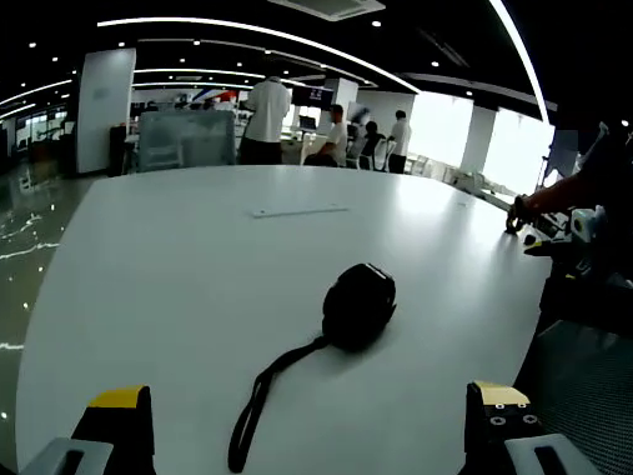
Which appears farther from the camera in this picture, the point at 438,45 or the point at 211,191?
the point at 438,45

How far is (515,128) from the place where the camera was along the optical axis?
384.3 cm

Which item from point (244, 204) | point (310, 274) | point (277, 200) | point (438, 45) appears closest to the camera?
point (310, 274)

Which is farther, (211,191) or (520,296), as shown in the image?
(211,191)

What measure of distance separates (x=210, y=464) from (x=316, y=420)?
0.10 metres

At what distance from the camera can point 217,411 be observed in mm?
184

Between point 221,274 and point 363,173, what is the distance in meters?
1.25

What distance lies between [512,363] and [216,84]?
7593mm

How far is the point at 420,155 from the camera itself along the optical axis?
216.84 inches

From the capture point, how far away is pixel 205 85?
230.15 inches

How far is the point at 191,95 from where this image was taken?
5855mm

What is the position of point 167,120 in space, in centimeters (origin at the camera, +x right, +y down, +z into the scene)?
(-66.0, -53.4, 96.9)

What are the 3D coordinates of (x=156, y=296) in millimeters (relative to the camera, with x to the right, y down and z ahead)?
(-213, 75, 301)

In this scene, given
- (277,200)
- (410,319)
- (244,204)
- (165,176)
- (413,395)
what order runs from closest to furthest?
(413,395), (410,319), (244,204), (277,200), (165,176)

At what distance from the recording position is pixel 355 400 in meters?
0.22

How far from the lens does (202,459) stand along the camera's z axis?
13.9 centimetres

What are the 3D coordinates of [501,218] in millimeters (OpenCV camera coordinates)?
(1095, -138, 1298)

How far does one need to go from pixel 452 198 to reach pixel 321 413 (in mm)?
1510

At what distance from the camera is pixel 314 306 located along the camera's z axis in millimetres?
345

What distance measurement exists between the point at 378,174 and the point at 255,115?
191.3cm

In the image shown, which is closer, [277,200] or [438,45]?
[277,200]

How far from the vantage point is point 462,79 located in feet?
13.25

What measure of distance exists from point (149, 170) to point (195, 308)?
0.95 metres
